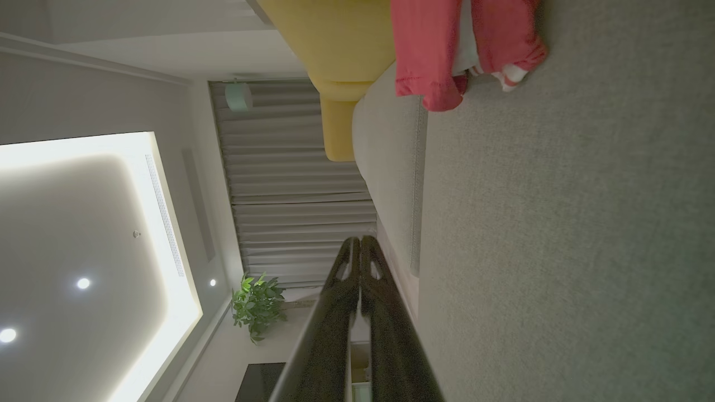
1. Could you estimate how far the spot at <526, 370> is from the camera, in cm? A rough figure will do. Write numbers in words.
Seventeen centimetres.
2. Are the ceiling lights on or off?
On
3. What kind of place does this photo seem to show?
It looks like an indoor living area with soft furniture and curtains.
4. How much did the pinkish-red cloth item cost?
I can't tell its price from the photo.
